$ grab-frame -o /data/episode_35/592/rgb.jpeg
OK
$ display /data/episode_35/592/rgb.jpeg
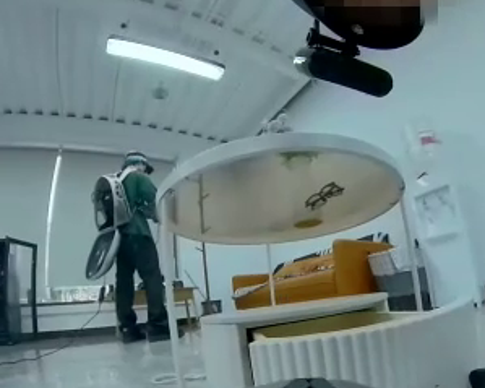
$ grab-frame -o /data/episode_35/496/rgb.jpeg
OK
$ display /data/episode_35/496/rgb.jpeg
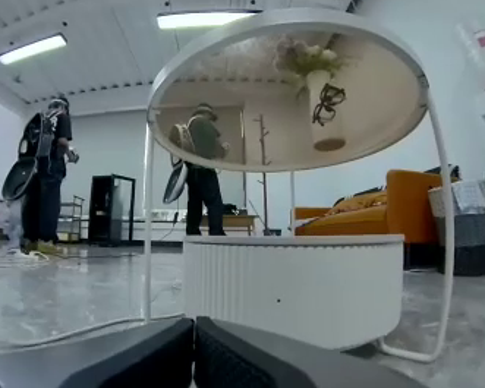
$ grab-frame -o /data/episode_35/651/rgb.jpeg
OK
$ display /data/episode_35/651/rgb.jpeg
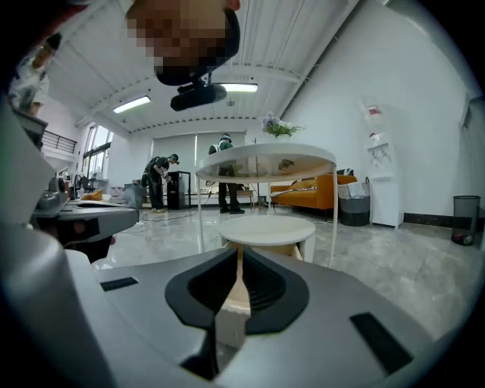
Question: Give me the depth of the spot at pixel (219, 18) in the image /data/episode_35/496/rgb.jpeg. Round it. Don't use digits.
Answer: Seven feet.

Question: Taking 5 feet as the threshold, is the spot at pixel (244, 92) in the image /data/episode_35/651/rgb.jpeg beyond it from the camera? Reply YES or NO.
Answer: YES.

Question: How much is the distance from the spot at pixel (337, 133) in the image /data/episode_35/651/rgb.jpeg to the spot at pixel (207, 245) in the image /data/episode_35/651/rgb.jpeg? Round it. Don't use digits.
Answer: Seven feet.

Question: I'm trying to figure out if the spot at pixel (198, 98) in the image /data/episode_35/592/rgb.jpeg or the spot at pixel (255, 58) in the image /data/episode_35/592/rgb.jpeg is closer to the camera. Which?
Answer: The spot at pixel (255, 58) in the image /data/episode_35/592/rgb.jpeg.

